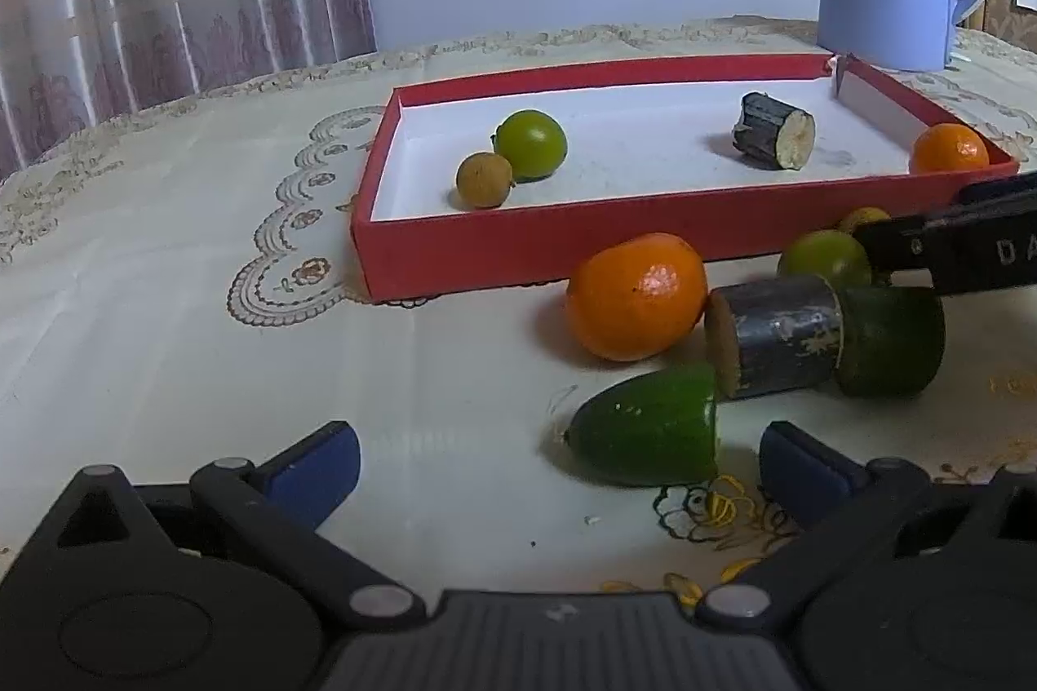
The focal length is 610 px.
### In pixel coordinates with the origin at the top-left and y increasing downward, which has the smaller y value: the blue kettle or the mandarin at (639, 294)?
The blue kettle.

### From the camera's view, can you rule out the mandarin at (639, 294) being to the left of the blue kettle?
No.

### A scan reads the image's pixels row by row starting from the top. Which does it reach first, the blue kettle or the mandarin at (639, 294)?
The blue kettle.

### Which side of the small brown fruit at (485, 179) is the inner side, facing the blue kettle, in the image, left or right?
Right.

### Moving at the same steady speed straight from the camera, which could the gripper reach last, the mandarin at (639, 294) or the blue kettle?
The blue kettle.

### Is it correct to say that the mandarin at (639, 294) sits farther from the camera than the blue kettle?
No.

